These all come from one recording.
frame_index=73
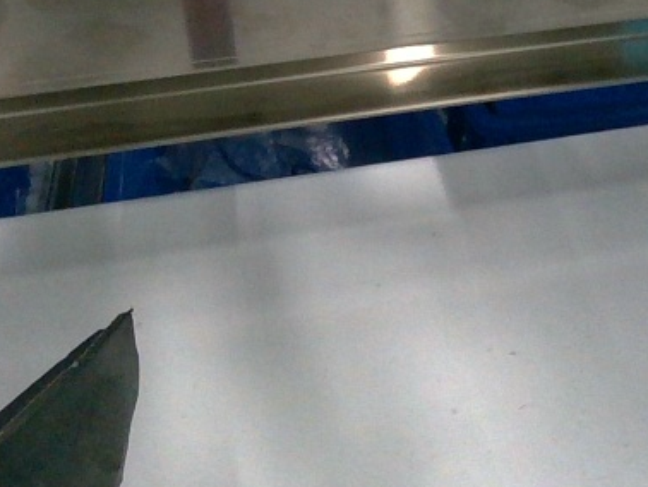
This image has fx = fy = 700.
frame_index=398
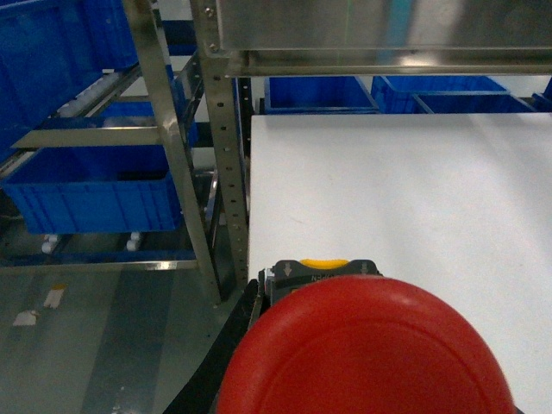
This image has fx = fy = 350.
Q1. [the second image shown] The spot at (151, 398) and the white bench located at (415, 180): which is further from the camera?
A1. The spot at (151, 398)

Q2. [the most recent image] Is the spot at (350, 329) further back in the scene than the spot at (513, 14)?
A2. No

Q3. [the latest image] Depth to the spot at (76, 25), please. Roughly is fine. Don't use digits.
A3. Seventy-two centimetres

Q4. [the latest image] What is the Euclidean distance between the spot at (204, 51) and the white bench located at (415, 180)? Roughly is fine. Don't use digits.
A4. Thirty-seven centimetres

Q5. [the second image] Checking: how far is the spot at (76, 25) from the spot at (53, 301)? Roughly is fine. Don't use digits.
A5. Eighty-nine centimetres

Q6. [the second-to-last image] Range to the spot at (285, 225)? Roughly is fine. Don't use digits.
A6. Thirty-four centimetres

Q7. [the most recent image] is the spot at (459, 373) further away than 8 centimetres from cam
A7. No

